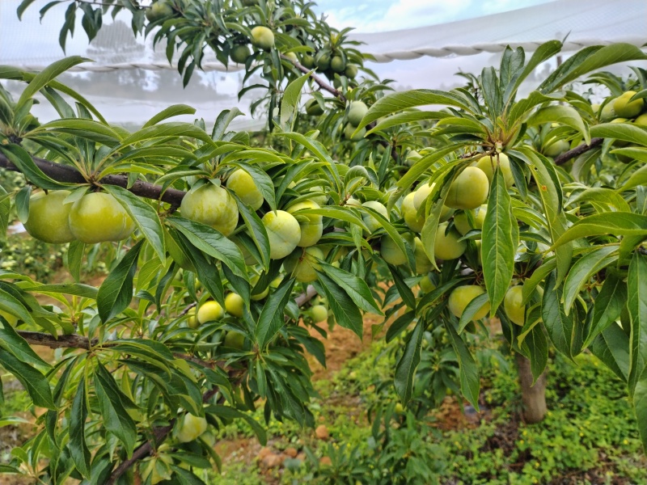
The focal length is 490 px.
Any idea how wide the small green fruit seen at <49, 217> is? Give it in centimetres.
4.0 cm

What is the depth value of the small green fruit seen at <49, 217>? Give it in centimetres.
39.0 cm

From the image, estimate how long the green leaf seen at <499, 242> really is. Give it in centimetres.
10.7 cm

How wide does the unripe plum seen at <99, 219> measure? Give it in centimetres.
5.2 cm

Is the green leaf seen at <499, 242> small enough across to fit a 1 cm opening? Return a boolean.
false

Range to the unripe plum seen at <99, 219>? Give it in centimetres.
38.6 cm

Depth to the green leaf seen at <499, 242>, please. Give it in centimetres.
36.2 cm

